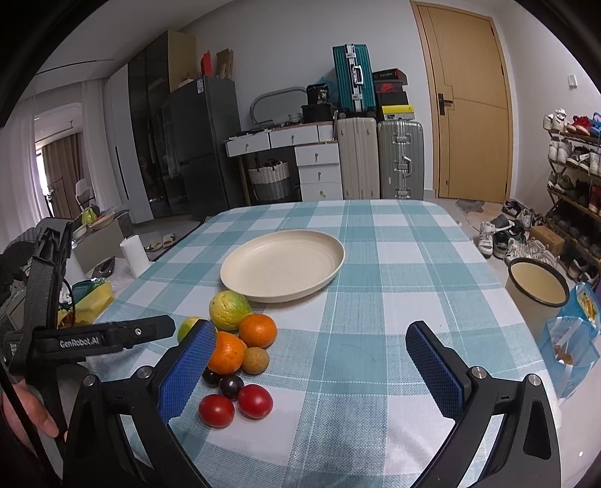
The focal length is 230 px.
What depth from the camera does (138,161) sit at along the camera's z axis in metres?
2.047

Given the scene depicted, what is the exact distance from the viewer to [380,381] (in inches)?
7.35

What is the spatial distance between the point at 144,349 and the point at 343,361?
0.265 metres

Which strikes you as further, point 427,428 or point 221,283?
point 221,283

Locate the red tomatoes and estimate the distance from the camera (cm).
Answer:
(255,401), 15.9 cm

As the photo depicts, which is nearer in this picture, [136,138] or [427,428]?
[427,428]

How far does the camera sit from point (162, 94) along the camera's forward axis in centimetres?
159.0

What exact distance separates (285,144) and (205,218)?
1.123m

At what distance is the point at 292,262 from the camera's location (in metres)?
0.384

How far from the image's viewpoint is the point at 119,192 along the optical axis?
231.0 centimetres

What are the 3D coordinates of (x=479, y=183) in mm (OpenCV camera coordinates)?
(1703, -780, 1792)

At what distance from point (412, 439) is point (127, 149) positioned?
11.137ft

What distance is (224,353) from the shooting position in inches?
7.20

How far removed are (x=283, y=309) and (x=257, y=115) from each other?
7.423ft

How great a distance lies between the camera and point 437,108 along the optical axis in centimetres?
155.0

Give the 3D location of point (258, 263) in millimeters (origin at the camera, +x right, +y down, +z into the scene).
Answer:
(-91, 6, 393)

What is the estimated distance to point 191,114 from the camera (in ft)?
5.242

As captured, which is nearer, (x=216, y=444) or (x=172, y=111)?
(x=216, y=444)
